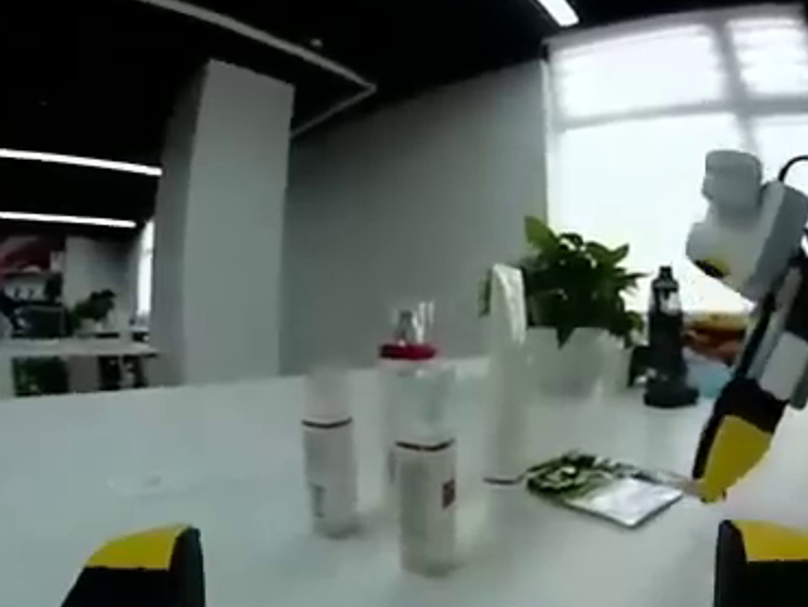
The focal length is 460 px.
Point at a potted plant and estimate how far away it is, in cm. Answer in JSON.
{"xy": [579, 280], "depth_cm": 95.4}
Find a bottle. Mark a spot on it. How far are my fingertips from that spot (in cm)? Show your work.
Where the fingertips would meet: at (440, 495), depth ≈ 12.4 cm
Bottle: at (429, 494), depth ≈ 25.3 cm
Ahead = object depth - fingertip depth = 25.3 - 12.4 = 12.9 cm
Right of the fingertips ≈ -0.9 cm
Down from the fingertips ≈ 5.2 cm
Straight-line distance = √(ahead² + right² + down²) = √(12.9² + (-0.9)² + 5.2²) = 13.9 cm
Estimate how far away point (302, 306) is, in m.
3.637
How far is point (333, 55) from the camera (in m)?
2.695
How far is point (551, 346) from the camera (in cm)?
92.6
